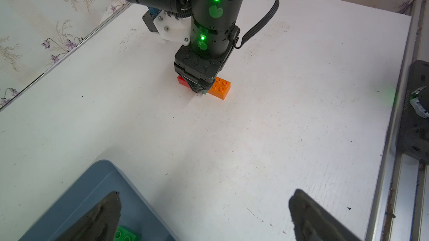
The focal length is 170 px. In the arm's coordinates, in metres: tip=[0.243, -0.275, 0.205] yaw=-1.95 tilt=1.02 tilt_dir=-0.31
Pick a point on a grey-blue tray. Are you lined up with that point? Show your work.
Grey-blue tray: pixel (91, 189)
Going straight down, the gripper lands at: (221, 207)
Offset right in the image ≈ -0.219 m
Offset up in the image ≈ 0.025 m
Image right, in the arm's axes = (cos(yaw), sin(yaw)) = (cos(-1.95), sin(-1.95)) = (-0.370, -0.929)
Image up, in the arm's axes = (-sin(yaw), cos(yaw)) = (0.929, -0.370)
Move = offset right * image right + offset up * image up = -0.219 * (-0.370, -0.929) + 0.025 * (0.929, -0.370) = (0.104, 0.194) m
Goal = tip + move = (0.243, -0.275) + (0.104, 0.194) = (0.347, -0.081) m
Distance to move = sqrt(0.104^2 + 0.194^2) = 0.220 m
Lined up (within 0.02 m)? 0.220 >= 0.02, so no
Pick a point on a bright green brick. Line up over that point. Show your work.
Bright green brick: pixel (124, 238)
Going straight down, the gripper lands at: (221, 207)
Offset right in the image ≈ -0.132 m
Offset up in the image ≈ -0.034 m
Image right, in the arm's axes = (cos(yaw), sin(yaw)) = (cos(-1.95), sin(-1.95)) = (-0.370, -0.929)
Image up, in the arm's axes = (-sin(yaw), cos(yaw)) = (0.929, -0.370)
Move = offset right * image right + offset up * image up = -0.132 * (-0.370, -0.929) + (-0.034) * (0.929, -0.370) = (0.017, 0.135) m
Goal = tip + move = (0.243, -0.275) + (0.017, 0.135) = (0.260, -0.140) m
Distance to move = sqrt(0.017^2 + 0.135^2) = 0.136 m
Already lined up (within 0.02 m)? 0.136 >= 0.02, so no
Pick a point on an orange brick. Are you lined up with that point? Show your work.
Orange brick: pixel (220, 89)
Going straight down, the gripper lands at: (221, 207)
Offset right in the image ≈ 0.008 m
Offset up in the image ≈ 0.191 m
Image right, in the arm's axes = (cos(yaw), sin(yaw)) = (cos(-1.95), sin(-1.95)) = (-0.370, -0.929)
Image up, in the arm's axes = (-sin(yaw), cos(yaw)) = (0.929, -0.370)
Move = offset right * image right + offset up * image up = 0.008 * (-0.370, -0.929) + 0.191 * (0.929, -0.370) = (0.174, -0.078) m
Goal = tip + move = (0.243, -0.275) + (0.174, -0.078) = (0.417, -0.353) m
Distance to move = sqrt(0.174^2 + (-0.078)^2) = 0.191 m
Lined up (within 0.02 m)? 0.191 >= 0.02, so no
